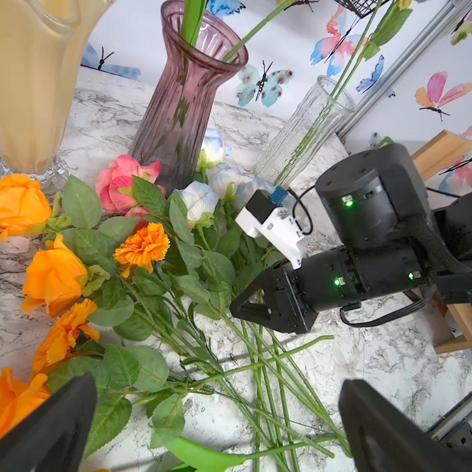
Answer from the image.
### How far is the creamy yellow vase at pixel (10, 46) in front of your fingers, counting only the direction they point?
6.1 inches

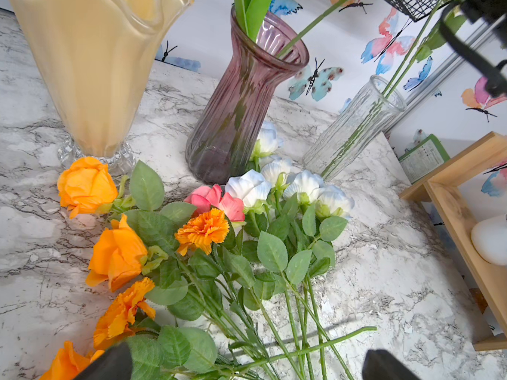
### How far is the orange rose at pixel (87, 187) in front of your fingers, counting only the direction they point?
8.0 inches

